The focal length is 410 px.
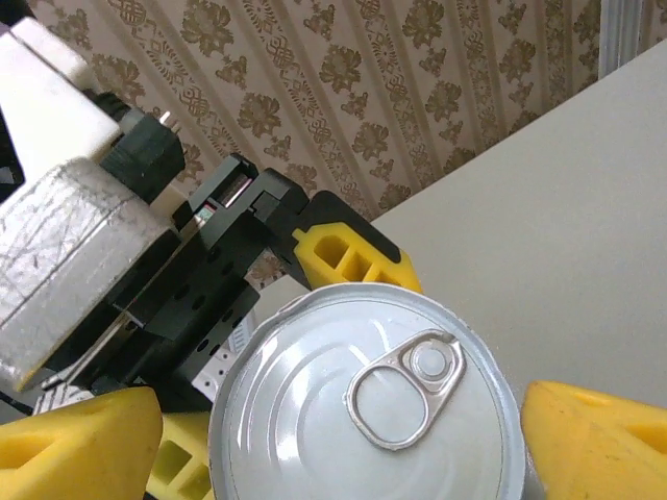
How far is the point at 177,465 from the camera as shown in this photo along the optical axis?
12.4 centimetres

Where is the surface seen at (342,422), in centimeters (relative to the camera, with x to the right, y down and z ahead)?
(0.2, 4.5, 10.7)

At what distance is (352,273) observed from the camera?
13.4cm

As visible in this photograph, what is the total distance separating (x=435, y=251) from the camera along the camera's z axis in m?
0.226

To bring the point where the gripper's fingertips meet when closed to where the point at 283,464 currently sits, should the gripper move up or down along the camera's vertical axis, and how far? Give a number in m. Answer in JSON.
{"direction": "down", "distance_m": 0.020}

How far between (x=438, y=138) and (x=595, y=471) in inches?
28.23

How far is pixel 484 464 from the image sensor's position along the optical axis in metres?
0.099

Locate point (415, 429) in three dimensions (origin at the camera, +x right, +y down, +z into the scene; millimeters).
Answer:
(20, 46, 104)

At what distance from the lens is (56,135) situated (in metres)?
0.077

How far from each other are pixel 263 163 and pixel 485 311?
533 millimetres

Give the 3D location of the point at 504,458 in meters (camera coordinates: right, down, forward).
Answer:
(0.041, 0.051, 0.099)

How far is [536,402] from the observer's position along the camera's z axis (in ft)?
0.291

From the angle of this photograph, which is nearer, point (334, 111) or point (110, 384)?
point (110, 384)

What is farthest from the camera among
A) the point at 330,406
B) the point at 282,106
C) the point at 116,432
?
the point at 282,106

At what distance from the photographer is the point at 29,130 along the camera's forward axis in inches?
3.03

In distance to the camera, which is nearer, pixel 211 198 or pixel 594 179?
pixel 211 198

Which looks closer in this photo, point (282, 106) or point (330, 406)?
point (330, 406)

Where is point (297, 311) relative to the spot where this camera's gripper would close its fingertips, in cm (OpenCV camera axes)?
(-1.1, -1.9, 1.3)

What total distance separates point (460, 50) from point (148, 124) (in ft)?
2.217

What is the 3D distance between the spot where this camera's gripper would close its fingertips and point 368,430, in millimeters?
17

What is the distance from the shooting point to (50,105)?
78mm

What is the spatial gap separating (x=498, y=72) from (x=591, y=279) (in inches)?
24.37

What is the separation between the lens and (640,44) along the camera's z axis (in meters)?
0.684

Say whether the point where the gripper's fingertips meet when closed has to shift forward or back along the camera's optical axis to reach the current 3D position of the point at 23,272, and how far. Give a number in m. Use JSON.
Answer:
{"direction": "back", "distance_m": 0.023}

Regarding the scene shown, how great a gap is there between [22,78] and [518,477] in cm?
13.8

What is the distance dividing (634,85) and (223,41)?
47.4cm

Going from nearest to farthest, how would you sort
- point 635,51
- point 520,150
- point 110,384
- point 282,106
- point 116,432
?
point 116,432
point 110,384
point 520,150
point 282,106
point 635,51
